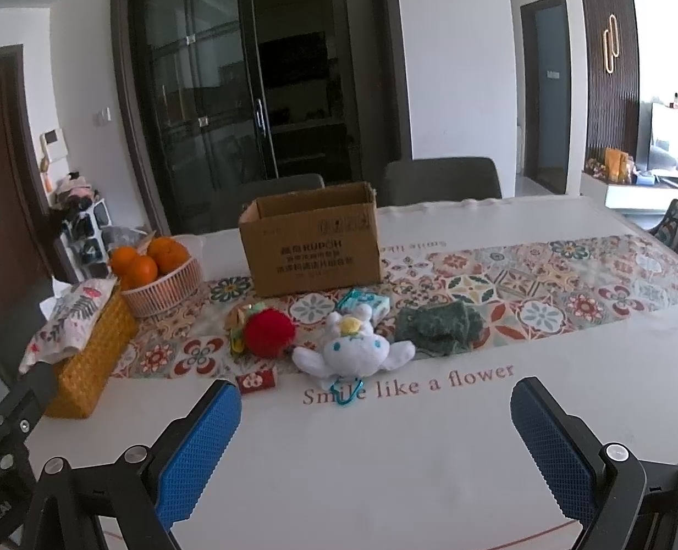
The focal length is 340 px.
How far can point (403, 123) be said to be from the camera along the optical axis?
5.097 ft

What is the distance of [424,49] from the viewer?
134.4 centimetres

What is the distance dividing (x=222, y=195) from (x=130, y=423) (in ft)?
2.41

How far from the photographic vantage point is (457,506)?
9.99 inches

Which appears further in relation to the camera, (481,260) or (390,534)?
(481,260)

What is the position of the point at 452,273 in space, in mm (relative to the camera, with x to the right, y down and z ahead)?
(209, -3, 600)

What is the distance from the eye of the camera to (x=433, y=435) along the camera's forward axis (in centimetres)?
33.2

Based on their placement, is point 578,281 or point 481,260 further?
point 481,260

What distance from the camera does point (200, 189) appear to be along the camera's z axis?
1861 mm

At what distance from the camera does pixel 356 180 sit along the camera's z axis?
76.76 inches

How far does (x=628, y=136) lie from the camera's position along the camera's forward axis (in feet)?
6.70

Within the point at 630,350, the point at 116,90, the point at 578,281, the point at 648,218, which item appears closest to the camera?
the point at 630,350

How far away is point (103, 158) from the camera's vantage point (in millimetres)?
1619

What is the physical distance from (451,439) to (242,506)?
23.9 centimetres

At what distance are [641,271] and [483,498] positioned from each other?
59.0 centimetres

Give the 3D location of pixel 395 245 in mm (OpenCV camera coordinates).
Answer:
(123, -64, 729)

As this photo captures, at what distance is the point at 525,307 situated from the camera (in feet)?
1.58

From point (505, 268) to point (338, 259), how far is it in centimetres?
31.6

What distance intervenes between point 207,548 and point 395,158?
1933 millimetres

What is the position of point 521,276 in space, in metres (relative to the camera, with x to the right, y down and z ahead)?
(0.333, 0.000, 0.559)

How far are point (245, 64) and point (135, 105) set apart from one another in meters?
0.69

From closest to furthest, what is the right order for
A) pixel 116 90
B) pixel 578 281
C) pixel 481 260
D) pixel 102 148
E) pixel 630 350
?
pixel 630 350 → pixel 578 281 → pixel 481 260 → pixel 116 90 → pixel 102 148

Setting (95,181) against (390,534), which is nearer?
(390,534)
